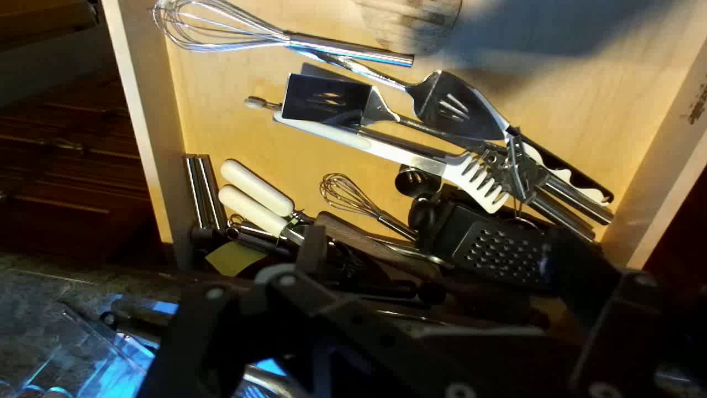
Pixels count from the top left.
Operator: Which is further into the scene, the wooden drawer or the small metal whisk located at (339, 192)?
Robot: The small metal whisk, it's more distant.
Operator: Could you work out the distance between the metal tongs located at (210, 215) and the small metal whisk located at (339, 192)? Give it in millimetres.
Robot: About 201 millimeters apart.
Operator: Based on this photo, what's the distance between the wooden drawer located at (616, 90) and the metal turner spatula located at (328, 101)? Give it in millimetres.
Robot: The distance is about 309 millimeters.
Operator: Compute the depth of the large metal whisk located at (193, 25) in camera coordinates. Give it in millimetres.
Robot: The camera is 456 millimeters from the large metal whisk located at (193, 25).
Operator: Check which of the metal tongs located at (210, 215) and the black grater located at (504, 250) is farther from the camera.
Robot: The metal tongs is the more distant one.
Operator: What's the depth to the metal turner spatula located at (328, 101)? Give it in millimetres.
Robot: I'd estimate 470 millimeters.
